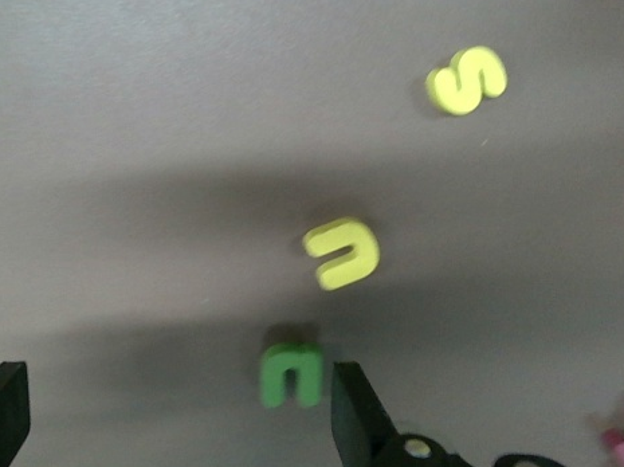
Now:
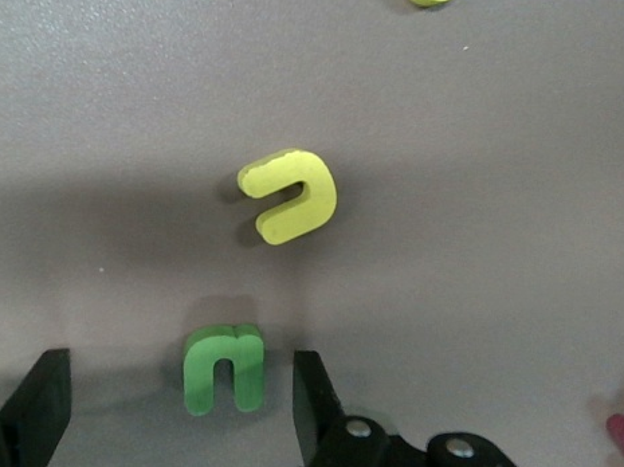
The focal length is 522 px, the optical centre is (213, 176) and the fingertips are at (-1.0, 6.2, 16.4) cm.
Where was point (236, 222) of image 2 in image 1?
[303, 270]
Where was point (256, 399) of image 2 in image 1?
[315, 398]
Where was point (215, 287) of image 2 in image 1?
[286, 316]
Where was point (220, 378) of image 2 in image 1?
[289, 381]
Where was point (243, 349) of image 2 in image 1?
[306, 362]
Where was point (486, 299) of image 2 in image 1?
[499, 335]
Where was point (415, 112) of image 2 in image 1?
[441, 196]
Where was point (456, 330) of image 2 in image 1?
[474, 356]
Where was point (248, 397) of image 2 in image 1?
[309, 396]
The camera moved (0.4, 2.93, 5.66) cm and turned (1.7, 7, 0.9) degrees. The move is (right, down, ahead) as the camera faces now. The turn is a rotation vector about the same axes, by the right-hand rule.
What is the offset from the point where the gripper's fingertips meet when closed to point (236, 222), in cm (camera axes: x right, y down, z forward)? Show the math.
Match in image 1: (303, 270)
Lens distortion: small
Corrected for the turn = (303, 270) rotated by (-1.7, -7, -0.9) degrees = (240, 284)
Disparity in y = 284 - 222 = 62 px
Pixels from centre = 284 - 176 = 108 px
Depth = (focal length * move down - pixels from centre * move ahead) / disparity = (522 * 2.93 - 108 * 5.66) / 62 = (1529.46 - 611.28) / 62 = 918.18 / 62 = 14.8 cm
Right of the camera = (x - centre x) * depth / focal length = (236 - 213) * 14.8 / 522 = 0.7 cm
Down from the camera = (y - centre y) * depth / focal length = (222 - 176) * 14.8 / 522 = 1.3 cm
Offset = (right, down, depth) - fingertips = (0.7, 1.3, 14.8) - (-1.0, 6.2, 16.4) = (1.7, -4.9, -1.6) cm
Would the fingertips close on that exact spot? no
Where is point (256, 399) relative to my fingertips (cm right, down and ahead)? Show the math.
Match in image 1: (315, 398)
Lens distortion: small
Corrected for the turn = (315, 398) rotated by (-1.7, -7, -0.9) degrees = (254, 412)
Disparity in y = 412 - 399 = 13 px
Pixels from centre = 412 - 176 = 236 px
Depth = (focal length * move down - pixels from centre * move ahead) / disparity = (522 * 2.93 - 236 * 5.66) / 13 = (1529.46 - 1335.76) / 13 = 193.7 / 13 = 14.9 cm
Right of the camera = (x - centre x) * depth / focal length = (256 - 213) * 14.9 / 522 = 1.2 cm
Down from the camera = (y - centre y) * depth / focal length = (399 - 176) * 14.9 / 522 = 6.4 cm
Offset = (right, down, depth) - fingertips = (1.2, 6.4, 14.9) - (-1.0, 6.2, 16.4) = (2.2, 0.2, -1.5) cm
Would the fingertips close on that exact spot? maybe
